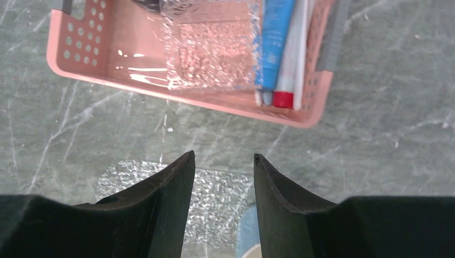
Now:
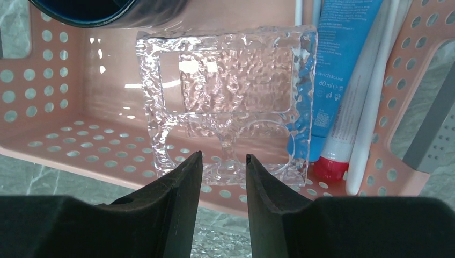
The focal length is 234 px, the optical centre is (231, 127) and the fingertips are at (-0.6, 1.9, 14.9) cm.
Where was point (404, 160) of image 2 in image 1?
[319, 70]
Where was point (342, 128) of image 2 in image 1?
[287, 68]
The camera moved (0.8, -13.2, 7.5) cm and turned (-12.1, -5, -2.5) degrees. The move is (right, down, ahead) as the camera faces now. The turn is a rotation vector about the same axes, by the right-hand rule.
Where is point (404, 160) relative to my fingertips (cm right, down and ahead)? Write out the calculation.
Match in image 1: (319, 70)
Lens distortion: small
Corrected for the turn = (319, 70) rotated by (12.1, 5, 2.5) degrees = (355, 15)
Shift in y = 15 - 160 = -145 px
Pixels from centre = 15 - 127 = -112 px
Depth = (focal length * move down - pixels from centre * move ahead) / shift = (234 * (-13.2) - (-112) * 7.5) / (-145) = (-3088.8 - (-840)) / (-145) = -2248.8 / (-145) = 15.5 cm
Right of the camera = (x - centre x) * depth / focal length = (404 - 231) * 15.5 / 234 = 11.5 cm
Down from the camera = (y - centre y) * depth / focal length = (160 - 127) * 15.5 / 234 = 2.2 cm
Offset = (right, down, depth) - fingertips = (11.5, 2.2, 15.5) - (-0.6, 1.9, 14.9) = (12.1, 0.3, 0.6) cm
Is that point where the fingertips would close? no
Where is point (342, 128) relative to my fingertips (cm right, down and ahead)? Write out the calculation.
Match in image 1: (287, 68)
Lens distortion: small
Corrected for the turn = (287, 68) rotated by (12.1, 5, 2.5) degrees = (319, 12)
Shift in y = 12 - 128 = -116 px
Pixels from centre = 12 - 127 = -115 px
Depth = (focal length * move down - pixels from centre * move ahead) / shift = (234 * (-13.2) - (-115) * 7.5) / (-116) = (-3088.8 - (-862.5)) / (-116) = -2226.3 / (-116) = 19.2 cm
Right of the camera = (x - centre x) * depth / focal length = (342 - 231) * 19.2 / 234 = 9.1 cm
Down from the camera = (y - centre y) * depth / focal length = (128 - 127) * 19.2 / 234 = 0.1 cm
Offset = (right, down, depth) - fingertips = (9.1, 0.1, 19.2) - (-0.6, 1.9, 14.9) = (9.7, -1.8, 4.3) cm
Is that point where the fingertips would close? no
